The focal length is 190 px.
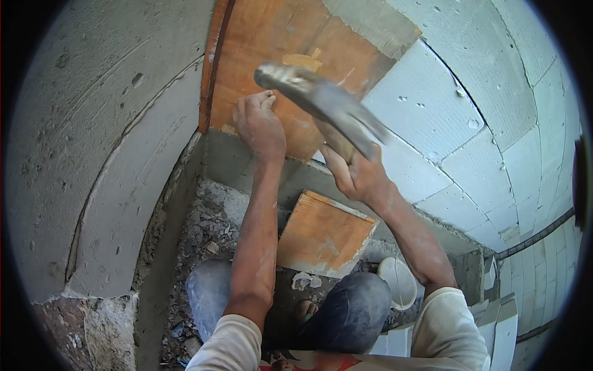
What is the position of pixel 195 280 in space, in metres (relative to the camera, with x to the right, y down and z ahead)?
(-0.192, 0.181, 0.290)

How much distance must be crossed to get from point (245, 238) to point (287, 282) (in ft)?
1.494

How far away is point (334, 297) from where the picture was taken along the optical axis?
1.048ft

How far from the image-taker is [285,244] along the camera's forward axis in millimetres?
650

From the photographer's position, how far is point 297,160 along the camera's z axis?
1.708 feet

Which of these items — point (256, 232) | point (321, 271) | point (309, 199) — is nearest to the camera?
point (256, 232)

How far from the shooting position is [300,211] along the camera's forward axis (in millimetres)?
637

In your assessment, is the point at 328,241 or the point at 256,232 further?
the point at 328,241

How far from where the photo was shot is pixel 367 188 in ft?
0.835

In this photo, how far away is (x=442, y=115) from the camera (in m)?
0.305

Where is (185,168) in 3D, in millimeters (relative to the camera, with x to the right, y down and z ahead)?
(-271, -38, 402)

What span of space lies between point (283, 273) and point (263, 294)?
16.60 inches

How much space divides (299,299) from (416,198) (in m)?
0.577

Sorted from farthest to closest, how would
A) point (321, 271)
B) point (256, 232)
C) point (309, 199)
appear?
point (321, 271)
point (309, 199)
point (256, 232)

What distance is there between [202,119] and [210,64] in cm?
15.2

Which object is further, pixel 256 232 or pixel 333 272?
pixel 333 272

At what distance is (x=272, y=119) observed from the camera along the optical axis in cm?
32.0

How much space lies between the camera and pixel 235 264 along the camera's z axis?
28.5 cm

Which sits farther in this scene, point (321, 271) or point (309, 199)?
point (321, 271)

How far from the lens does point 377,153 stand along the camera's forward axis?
24.2 cm

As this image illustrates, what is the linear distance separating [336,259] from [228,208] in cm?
46.8

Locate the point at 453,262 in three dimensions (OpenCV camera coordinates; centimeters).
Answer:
(135.2, 67.3, 112.8)

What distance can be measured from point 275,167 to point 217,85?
8.88 inches
